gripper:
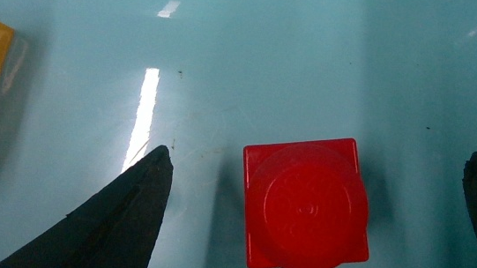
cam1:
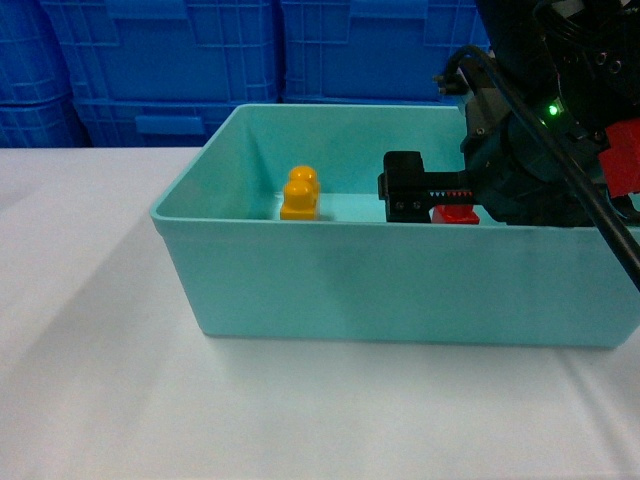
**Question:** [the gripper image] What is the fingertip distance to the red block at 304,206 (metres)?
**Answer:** 0.03m

